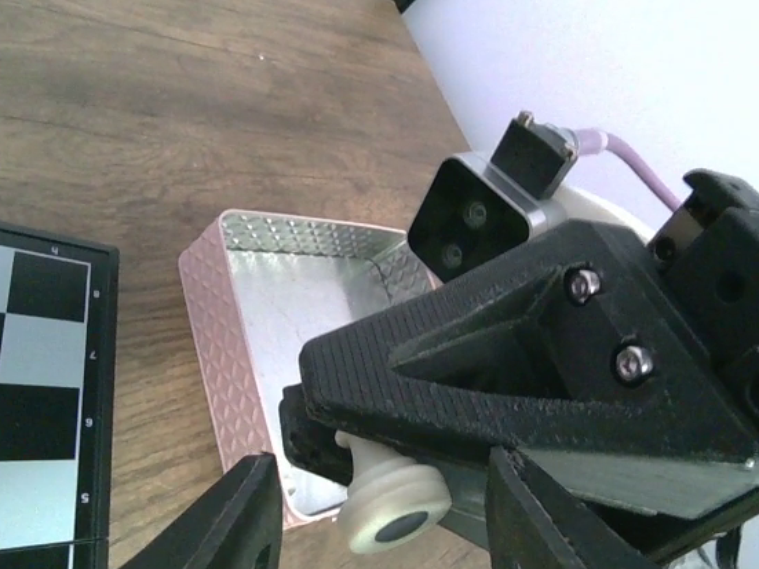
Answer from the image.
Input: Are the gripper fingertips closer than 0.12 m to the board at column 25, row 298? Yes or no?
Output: no
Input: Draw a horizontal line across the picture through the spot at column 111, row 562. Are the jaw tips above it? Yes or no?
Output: yes
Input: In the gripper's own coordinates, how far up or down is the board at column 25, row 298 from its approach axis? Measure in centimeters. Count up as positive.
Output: -3.3
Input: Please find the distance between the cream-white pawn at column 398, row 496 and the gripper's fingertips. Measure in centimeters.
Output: 0.8
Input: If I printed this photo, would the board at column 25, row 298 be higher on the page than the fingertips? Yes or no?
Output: yes
